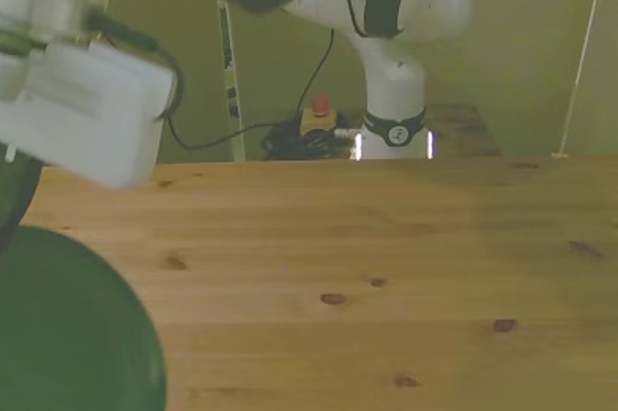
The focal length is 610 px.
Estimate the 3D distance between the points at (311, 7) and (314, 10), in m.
0.006
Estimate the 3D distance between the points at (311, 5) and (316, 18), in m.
0.023
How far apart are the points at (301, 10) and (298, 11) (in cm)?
1.0
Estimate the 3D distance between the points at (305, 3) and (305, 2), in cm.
0.3
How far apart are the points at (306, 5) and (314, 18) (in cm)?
2.3
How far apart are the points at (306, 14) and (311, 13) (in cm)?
1.2
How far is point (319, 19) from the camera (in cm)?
78.9
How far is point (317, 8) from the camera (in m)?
0.769
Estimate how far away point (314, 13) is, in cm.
78.0
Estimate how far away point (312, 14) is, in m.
0.785
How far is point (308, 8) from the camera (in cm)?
77.7
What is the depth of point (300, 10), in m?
0.790
